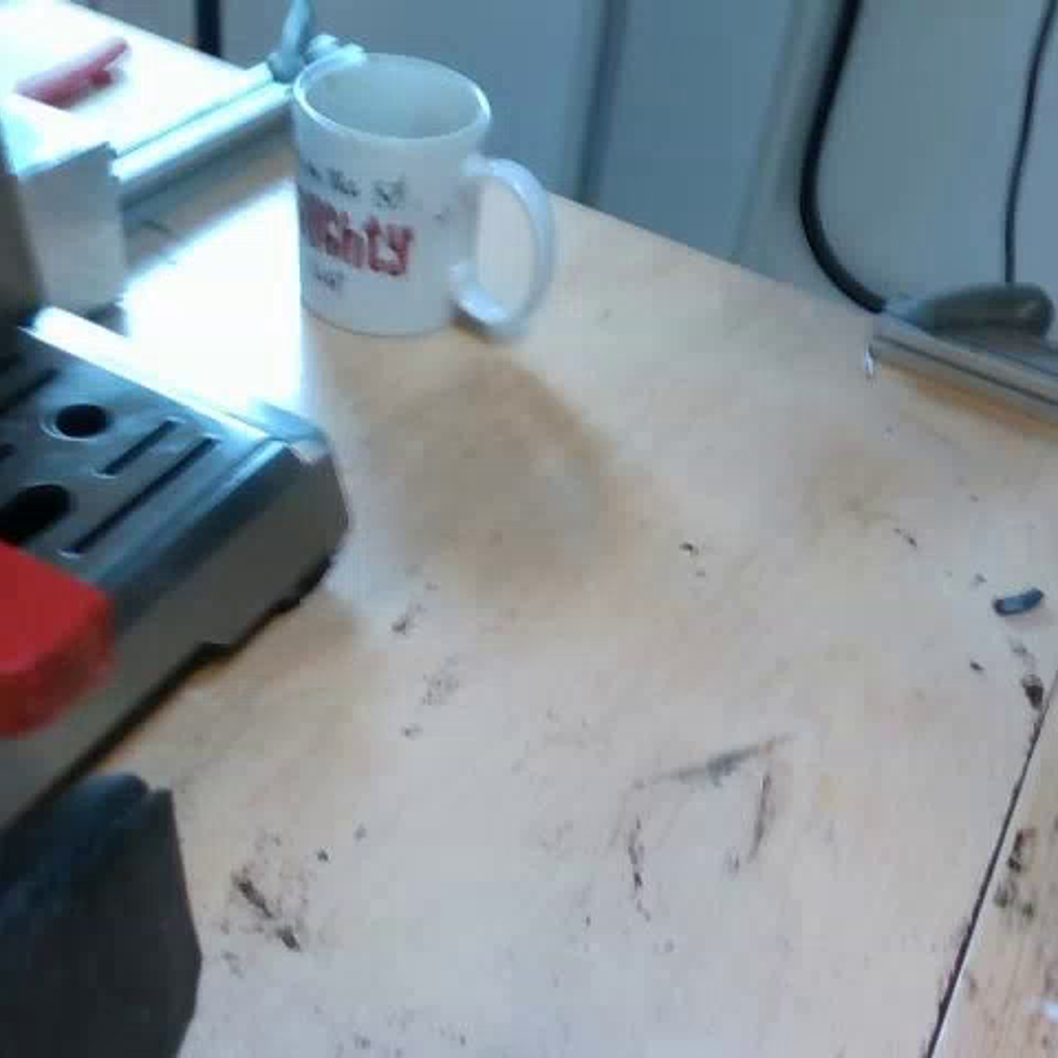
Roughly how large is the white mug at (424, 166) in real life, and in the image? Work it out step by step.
Real size ≈ 12.0 cm
Opposite edges: (424, 60), (424, 331)
Size in pixels = 331 - 60 = 271 px
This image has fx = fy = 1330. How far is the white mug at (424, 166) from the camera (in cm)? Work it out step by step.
Depth = focal length * real size / size in pixels = 1330 * 12.0 / 271 = 58.9 cm
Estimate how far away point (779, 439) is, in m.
0.59
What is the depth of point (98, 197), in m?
0.55
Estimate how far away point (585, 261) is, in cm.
67.7
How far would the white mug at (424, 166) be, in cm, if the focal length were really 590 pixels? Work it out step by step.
Depth = focal length * real size / size in pixels = 590 * 12.0 / 271 = 26.1 cm
